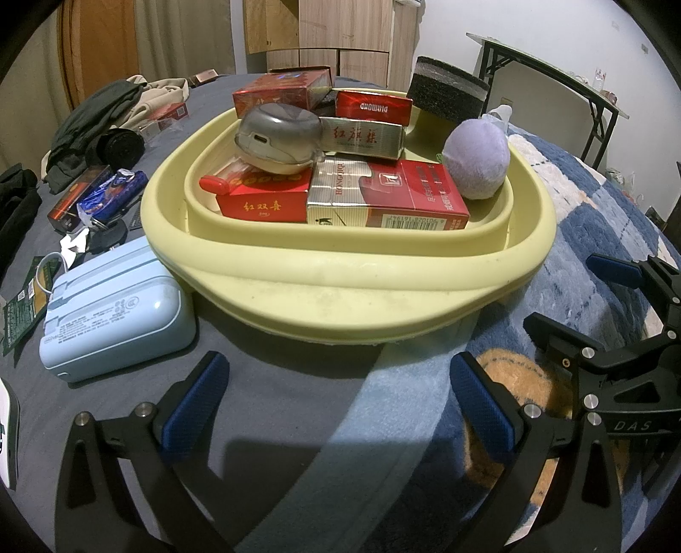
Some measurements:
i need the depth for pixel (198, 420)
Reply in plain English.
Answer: The camera sees pixel (198, 420) at a depth of 0.081 m.
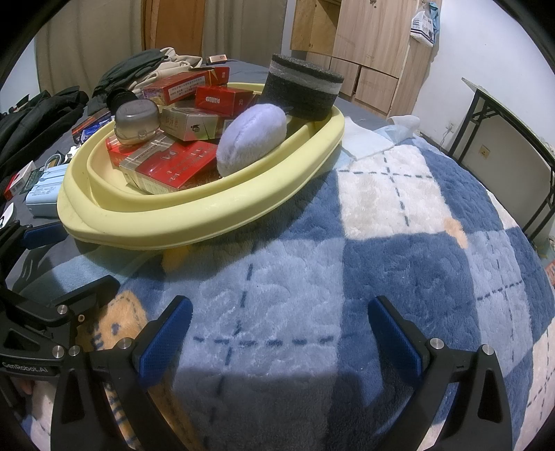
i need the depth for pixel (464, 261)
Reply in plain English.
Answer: The camera sees pixel (464, 261) at a depth of 0.119 m.
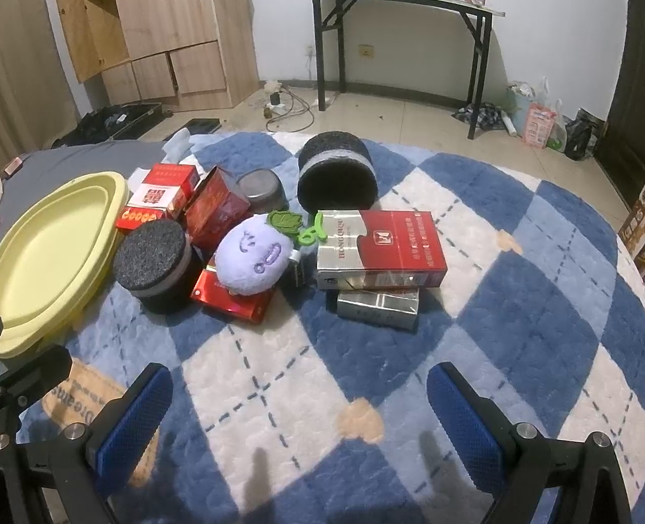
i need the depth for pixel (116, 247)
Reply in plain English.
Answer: The camera sees pixel (116, 247) at a depth of 0.327 m.
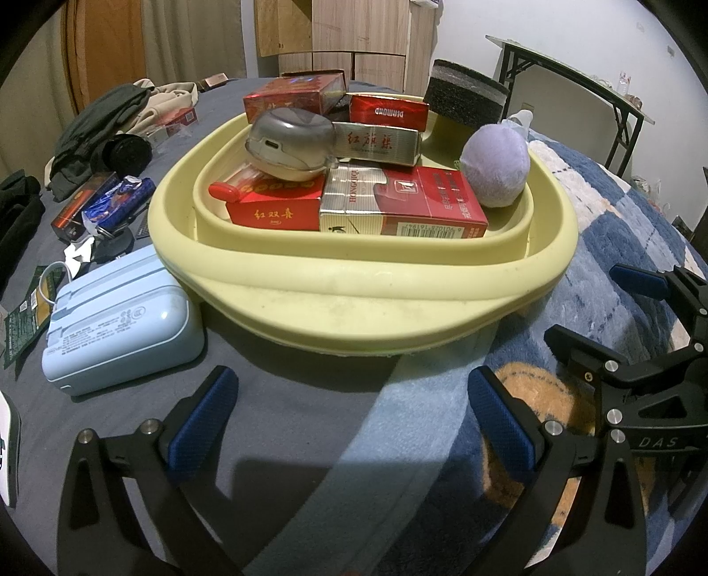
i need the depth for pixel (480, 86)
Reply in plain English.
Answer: The camera sees pixel (480, 86) at a depth of 0.142 m.
